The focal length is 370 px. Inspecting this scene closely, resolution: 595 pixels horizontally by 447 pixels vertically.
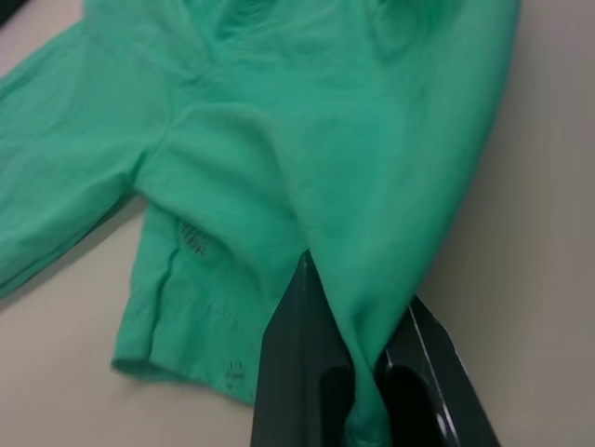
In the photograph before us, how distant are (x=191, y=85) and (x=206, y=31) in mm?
39

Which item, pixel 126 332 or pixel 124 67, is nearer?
pixel 126 332

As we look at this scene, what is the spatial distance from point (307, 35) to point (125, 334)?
5.78 inches

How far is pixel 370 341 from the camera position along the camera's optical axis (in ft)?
0.21

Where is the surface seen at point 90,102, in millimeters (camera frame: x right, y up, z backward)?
(-130, 77, -234)

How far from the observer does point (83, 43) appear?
0.871 ft

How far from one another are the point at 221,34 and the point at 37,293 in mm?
180

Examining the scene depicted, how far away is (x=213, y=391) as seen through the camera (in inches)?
4.65

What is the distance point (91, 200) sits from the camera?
189 mm

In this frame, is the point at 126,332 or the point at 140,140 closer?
the point at 126,332

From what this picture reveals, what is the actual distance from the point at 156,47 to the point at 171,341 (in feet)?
0.60

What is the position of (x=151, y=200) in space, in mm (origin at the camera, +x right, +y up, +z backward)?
(-65, 11, -167)

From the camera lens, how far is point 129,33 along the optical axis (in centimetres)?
23.9

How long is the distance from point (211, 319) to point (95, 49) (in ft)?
0.76

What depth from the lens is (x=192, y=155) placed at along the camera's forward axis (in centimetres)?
15.5

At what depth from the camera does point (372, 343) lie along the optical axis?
0.206ft

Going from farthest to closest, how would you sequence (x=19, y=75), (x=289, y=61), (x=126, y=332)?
1. (x=19, y=75)
2. (x=289, y=61)
3. (x=126, y=332)

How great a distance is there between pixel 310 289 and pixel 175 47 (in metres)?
0.20

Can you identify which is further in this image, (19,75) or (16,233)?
(19,75)

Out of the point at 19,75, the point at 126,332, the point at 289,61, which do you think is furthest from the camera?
the point at 19,75

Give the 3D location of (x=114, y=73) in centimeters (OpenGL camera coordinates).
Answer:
(-11.4, 9.6, -23.3)

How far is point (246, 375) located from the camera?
10.8 cm

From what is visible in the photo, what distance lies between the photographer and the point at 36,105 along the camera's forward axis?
0.855ft
